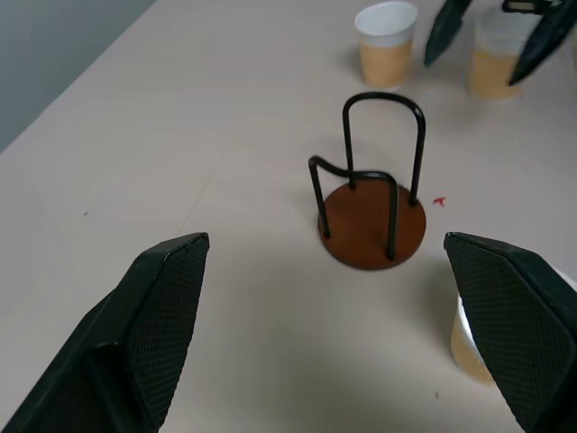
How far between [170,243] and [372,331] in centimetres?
23.1

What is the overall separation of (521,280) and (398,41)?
0.391 metres

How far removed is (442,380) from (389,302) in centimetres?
6.8

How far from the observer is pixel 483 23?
363mm

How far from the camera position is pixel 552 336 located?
6.2 cm

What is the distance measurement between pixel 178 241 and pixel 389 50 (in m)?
0.392

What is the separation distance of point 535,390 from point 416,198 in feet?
0.931

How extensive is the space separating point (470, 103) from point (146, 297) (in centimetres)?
43.4

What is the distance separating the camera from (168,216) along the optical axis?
15.74 inches

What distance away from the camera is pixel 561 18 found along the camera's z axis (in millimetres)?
233

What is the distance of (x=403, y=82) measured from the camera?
0.444 meters

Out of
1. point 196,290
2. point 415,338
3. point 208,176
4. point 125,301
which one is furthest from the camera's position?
point 208,176

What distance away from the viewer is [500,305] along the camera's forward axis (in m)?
0.077

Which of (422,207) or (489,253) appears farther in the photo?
(422,207)

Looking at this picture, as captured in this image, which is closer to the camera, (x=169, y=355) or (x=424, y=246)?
(x=169, y=355)

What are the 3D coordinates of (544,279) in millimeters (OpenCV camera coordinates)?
(50, 12, 69)

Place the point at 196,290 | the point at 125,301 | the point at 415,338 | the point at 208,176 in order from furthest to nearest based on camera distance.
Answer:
1. the point at 208,176
2. the point at 415,338
3. the point at 196,290
4. the point at 125,301

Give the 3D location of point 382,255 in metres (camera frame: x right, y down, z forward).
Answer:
(0.083, 0.033, 0.316)

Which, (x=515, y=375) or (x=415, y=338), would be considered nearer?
(x=515, y=375)

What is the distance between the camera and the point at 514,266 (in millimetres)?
73

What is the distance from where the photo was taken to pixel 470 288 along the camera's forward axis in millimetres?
92

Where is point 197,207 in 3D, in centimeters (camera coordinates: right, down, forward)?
(-10.1, -1.2, 39.8)

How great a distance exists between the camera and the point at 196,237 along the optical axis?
9.6cm
